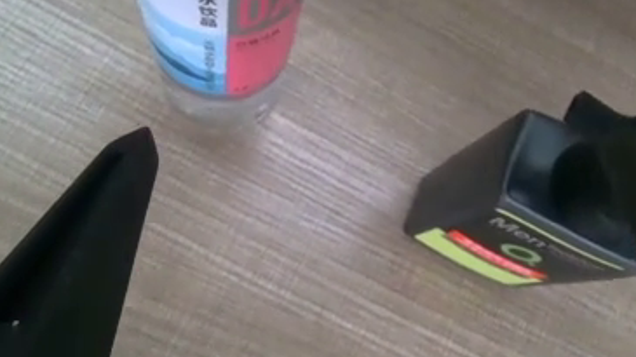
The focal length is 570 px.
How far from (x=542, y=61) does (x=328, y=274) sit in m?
0.17

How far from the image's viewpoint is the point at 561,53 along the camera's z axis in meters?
0.32

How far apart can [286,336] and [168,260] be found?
6.4cm

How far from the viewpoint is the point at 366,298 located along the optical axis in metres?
0.27

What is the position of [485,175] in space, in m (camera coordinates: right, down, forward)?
(0.061, -0.001, 0.205)

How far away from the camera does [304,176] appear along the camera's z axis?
10.97 inches

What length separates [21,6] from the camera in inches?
10.64

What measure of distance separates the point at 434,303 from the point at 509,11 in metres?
0.17

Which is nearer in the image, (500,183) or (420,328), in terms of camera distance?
(500,183)

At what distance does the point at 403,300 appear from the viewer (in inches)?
10.81

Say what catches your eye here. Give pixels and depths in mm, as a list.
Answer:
- black bottle (527, 216): 189 mm

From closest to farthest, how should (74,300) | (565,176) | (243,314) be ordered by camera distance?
1. (74,300)
2. (565,176)
3. (243,314)

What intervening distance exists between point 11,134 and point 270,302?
0.14 metres

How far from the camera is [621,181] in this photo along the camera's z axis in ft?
0.38

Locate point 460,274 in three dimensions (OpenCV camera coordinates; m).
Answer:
(0.072, 0.048, 0.283)

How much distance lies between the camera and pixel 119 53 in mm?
275

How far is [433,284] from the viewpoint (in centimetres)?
27.9

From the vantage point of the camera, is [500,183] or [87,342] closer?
[87,342]
